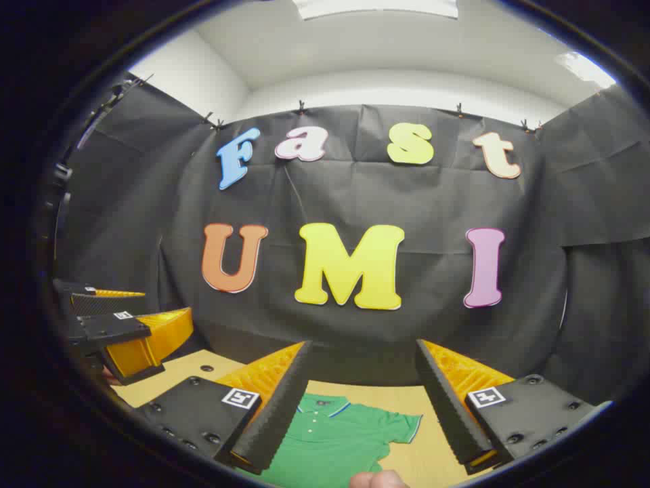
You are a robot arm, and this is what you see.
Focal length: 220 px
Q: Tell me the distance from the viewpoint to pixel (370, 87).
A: 105.7 cm
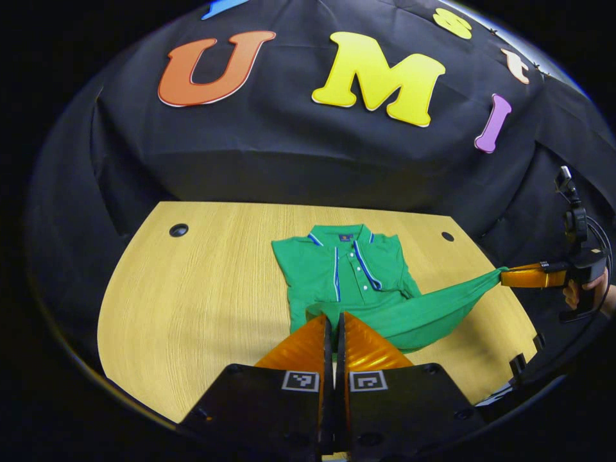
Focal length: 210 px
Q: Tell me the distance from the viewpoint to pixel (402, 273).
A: 40.7 cm
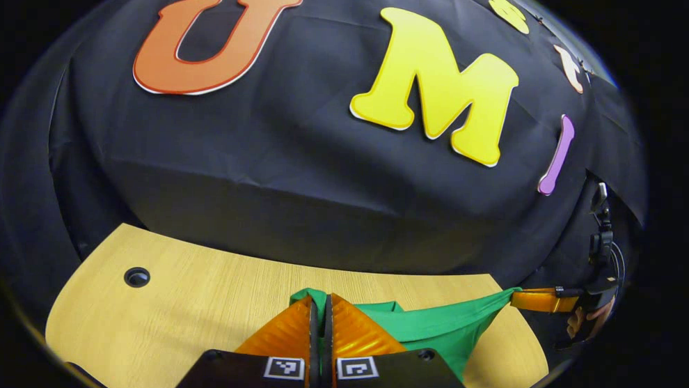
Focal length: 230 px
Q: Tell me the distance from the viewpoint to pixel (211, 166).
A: 31.6 cm
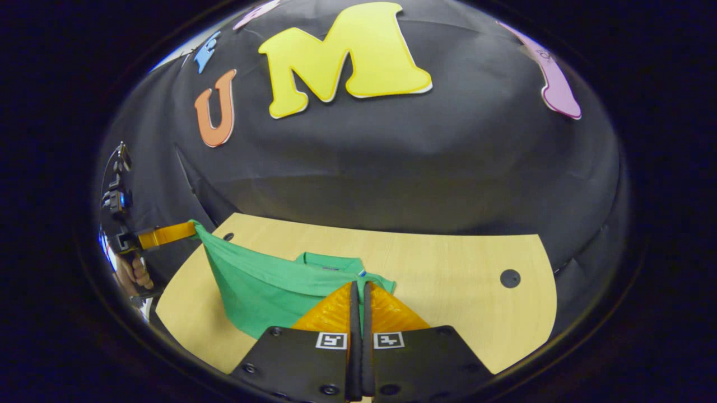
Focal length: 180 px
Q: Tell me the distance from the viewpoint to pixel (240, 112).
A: 34.0 cm
